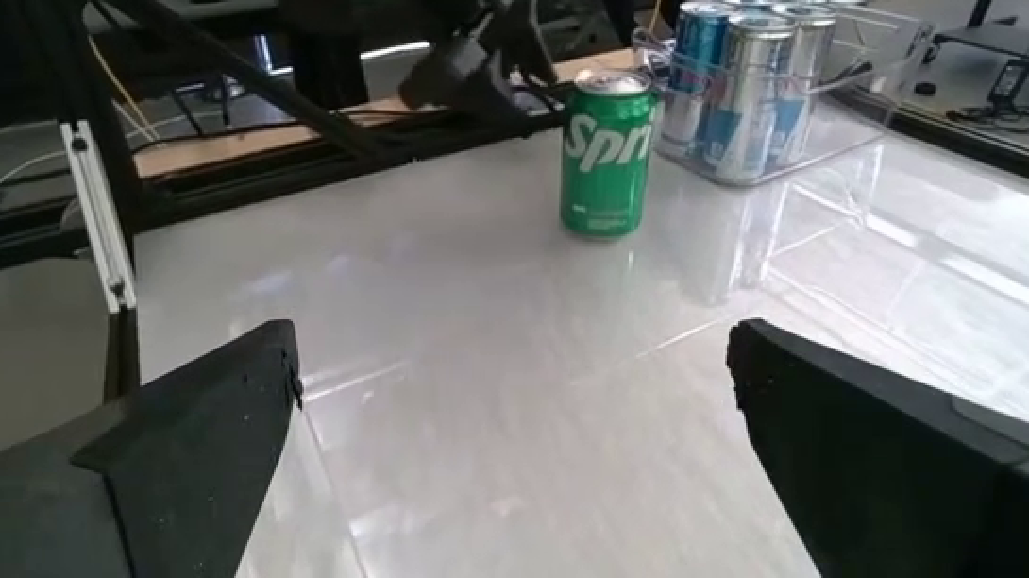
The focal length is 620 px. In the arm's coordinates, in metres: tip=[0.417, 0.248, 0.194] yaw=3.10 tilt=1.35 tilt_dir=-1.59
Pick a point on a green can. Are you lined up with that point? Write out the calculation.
Green can: at (607, 136)
Spot straight below the gripper: below the image
Error right in the image ≈ 0.081 m
Error up in the image ≈ 0.320 m
Image right, in the arm's axes = (cos(yaw), sin(yaw)) = (cos(3.10), sin(3.10)) = (-0.999, 0.042)
Image up, in the arm's axes = (-sin(yaw), cos(yaw)) = (-0.042, -0.999)
Move = error right · image right + error up · image up = 0.081 · (-0.999, 0.042) + 0.320 · (-0.042, -0.999) = (-0.094, -0.316) m
New position = tip + move = (0.417, 0.248) + (-0.094, -0.316) = (0.323, -0.068) m
Distance to move = √((-0.094)² + (-0.316)²) = 0.330 m
Lined up (within 0.02 m)? 0.330 ≥ 0.02, so no
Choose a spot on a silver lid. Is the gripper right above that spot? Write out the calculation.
Silver lid: at (607, 84)
Spot straight below the gripper: below the image
Error right in the image ≈ 0.082 m
Error up in the image ≈ 0.337 m
Image right, in the arm's axes = (cos(yaw), sin(yaw)) = (cos(3.10), sin(3.10)) = (-0.999, 0.042)
Image up, in the arm's axes = (-sin(yaw), cos(yaw)) = (-0.042, -0.999)
Move = error right · image right + error up · image up = 0.082 · (-0.999, 0.042) + 0.337 · (-0.042, -0.999) = (-0.096, -0.333) m
New position = tip + move = (0.417, 0.248) + (-0.096, -0.333) = (0.321, -0.085) m
Distance to move = √((-0.096)² + (-0.333)²) = 0.347 m
Lined up (within 0.02 m)? 0.347 ≥ 0.02, so no
